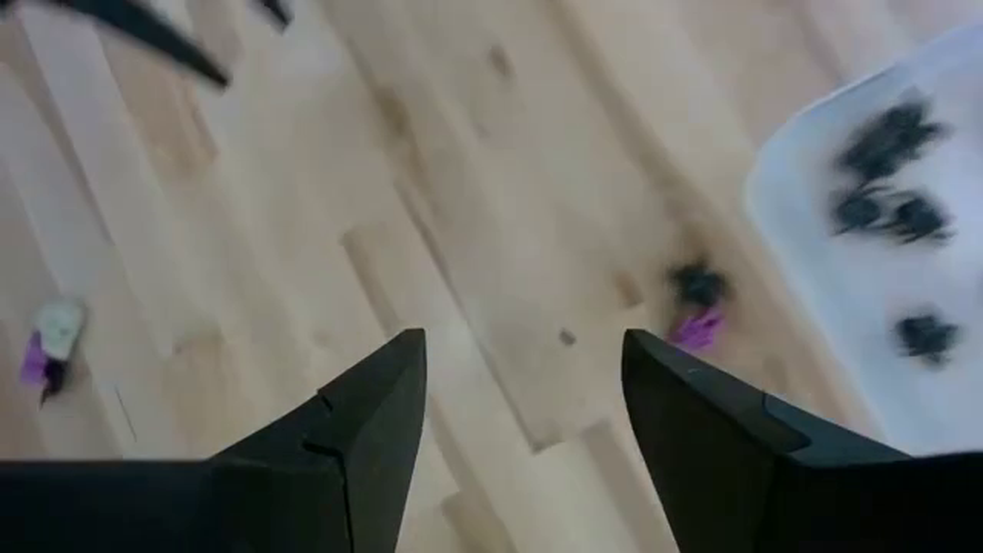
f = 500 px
When the tiny black plastic spider trinket seen at [926, 335] and the small purple trinket seen at [695, 335] are compared by distance to the fingertips, the closer is the small purple trinket.
